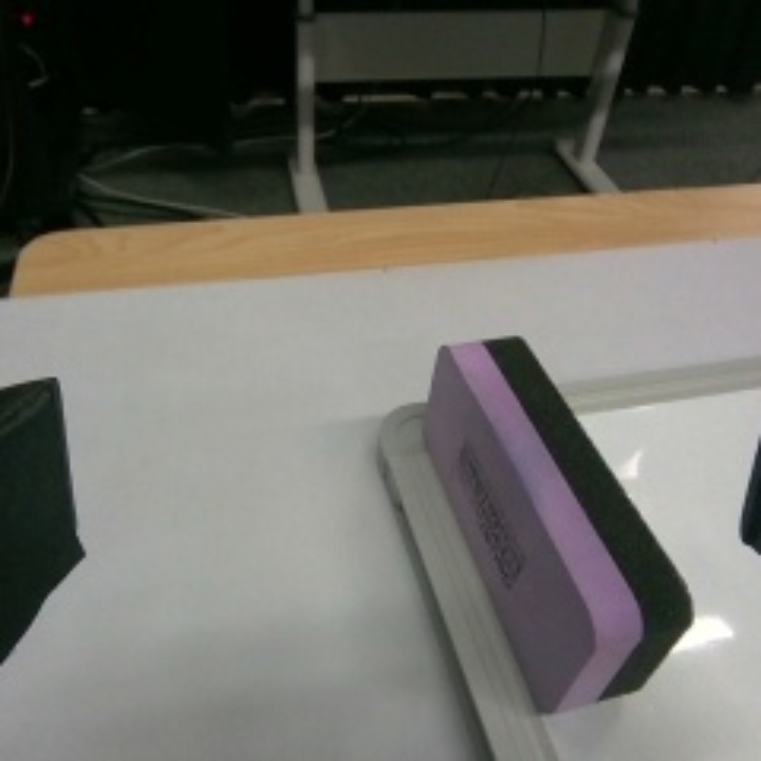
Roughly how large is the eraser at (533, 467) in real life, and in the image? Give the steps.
Actual size: about 10.7 cm
Endpoints: (482, 345), (628, 689)
Size in the image = sqrt((628 - 482)^2 + (689 - 345)^2) = 374 px
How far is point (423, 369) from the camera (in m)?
0.31
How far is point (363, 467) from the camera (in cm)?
26.5
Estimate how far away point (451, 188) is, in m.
1.73
